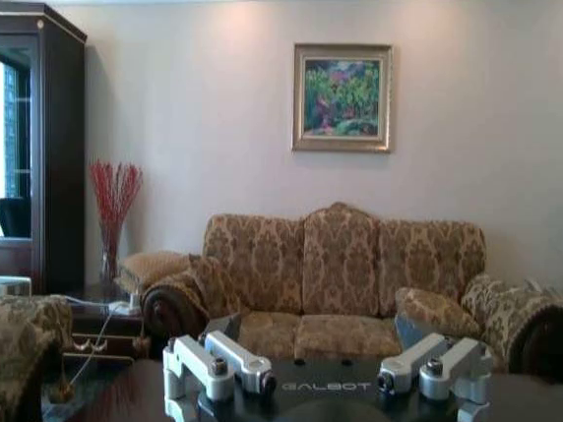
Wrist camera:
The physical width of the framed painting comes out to 0.77 m.
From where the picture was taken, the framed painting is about 2.59 m away.
